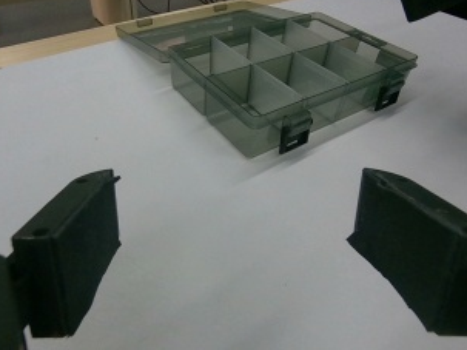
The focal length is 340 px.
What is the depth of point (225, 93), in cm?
24.9
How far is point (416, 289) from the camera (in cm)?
7.8
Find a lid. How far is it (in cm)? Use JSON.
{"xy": [154, 33], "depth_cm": 41.0}
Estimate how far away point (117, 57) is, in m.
0.368
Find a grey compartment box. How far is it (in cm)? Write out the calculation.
Position in the image: (248, 40)
Edges: (179, 92), (405, 50)
Apparent span = √((405 − 179)² + (92 − 50)²) = 230 px
Physical span ≈ 21.9 cm
Depth = focal length × physical span / apparent span = 340 × 21.9 / 230 = 32.4 cm
